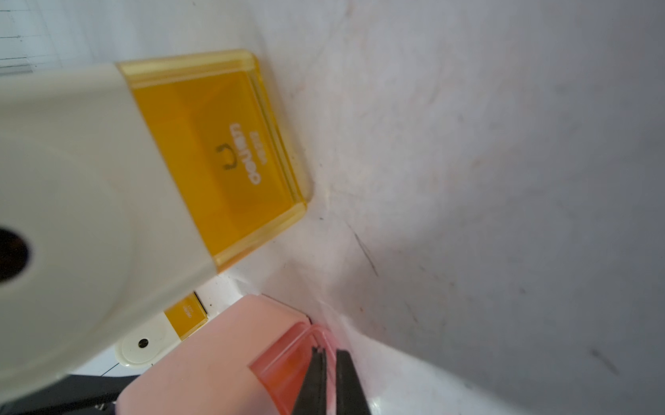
Does the gap between the lens and the point at (x=351, y=318) exceed 20 cm?
No.
camera to the translucent pink tray at (x=285, y=362) distance pls
About 10.6 cm.
I'd like to know how much farther the point at (x=372, y=236) is than the point at (x=498, y=239) from where the camera is.
About 2.3 cm.
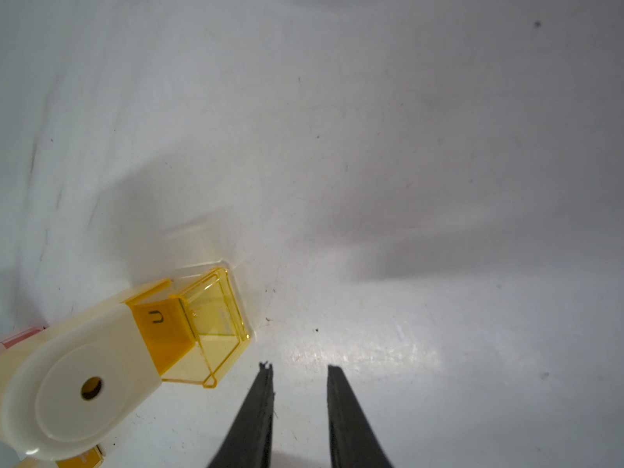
Does the gap between the lens and the yellow pencil sharpener at (x=68, y=385) exceed 4.4 cm?
Yes.
camera to the point at (x=132, y=217) distance pls
About 16.4 cm.
I'd like to know how much farther the point at (x=226, y=156) is than the point at (x=465, y=176) from where the camera is.
About 3.3 cm.
